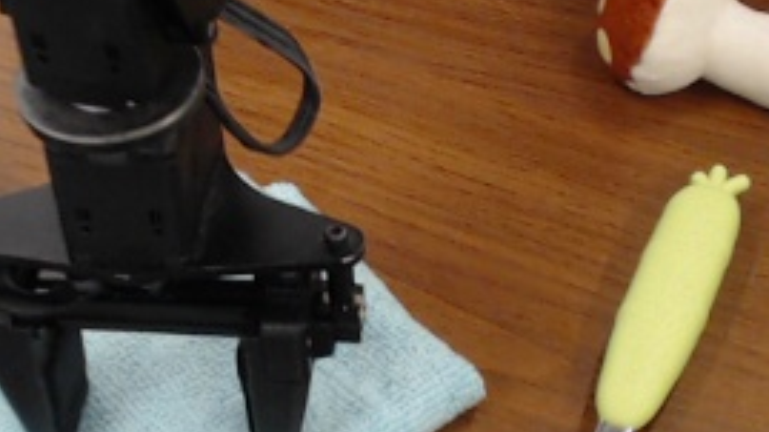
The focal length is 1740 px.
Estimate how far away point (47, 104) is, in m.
0.35
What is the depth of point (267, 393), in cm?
40.3
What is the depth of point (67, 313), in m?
0.41
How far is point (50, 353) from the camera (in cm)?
41.6
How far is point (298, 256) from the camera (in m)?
0.38
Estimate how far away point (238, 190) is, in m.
0.40
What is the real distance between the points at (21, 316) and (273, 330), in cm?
6.0
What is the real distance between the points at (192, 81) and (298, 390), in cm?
8.2
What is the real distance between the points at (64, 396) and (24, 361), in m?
0.03
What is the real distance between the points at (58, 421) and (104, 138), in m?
0.10
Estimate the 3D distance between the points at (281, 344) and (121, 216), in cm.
4.7
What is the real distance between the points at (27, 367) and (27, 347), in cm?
0.7
